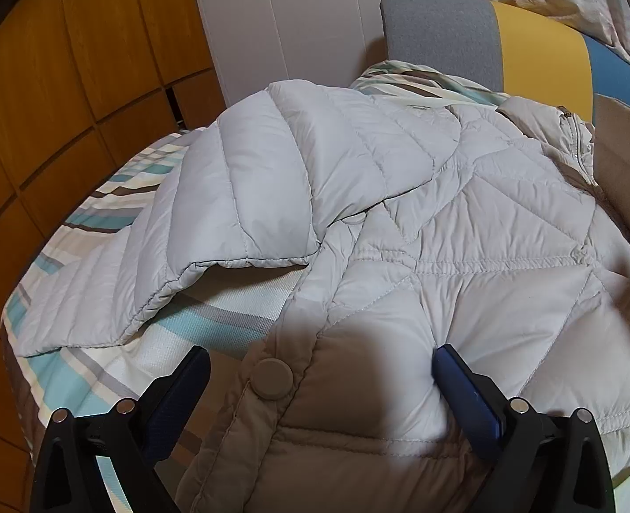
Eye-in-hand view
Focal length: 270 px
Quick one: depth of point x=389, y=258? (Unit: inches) It's roughly 4.7 in from the lens.
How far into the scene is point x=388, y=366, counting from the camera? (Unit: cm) About 9.5 cm.
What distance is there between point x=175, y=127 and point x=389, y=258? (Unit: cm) Straight line: 130.0 cm.
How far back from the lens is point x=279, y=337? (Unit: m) Close to 0.108 m.
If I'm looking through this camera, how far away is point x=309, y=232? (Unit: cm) That's 13.9 cm.
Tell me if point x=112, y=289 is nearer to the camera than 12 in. Yes.
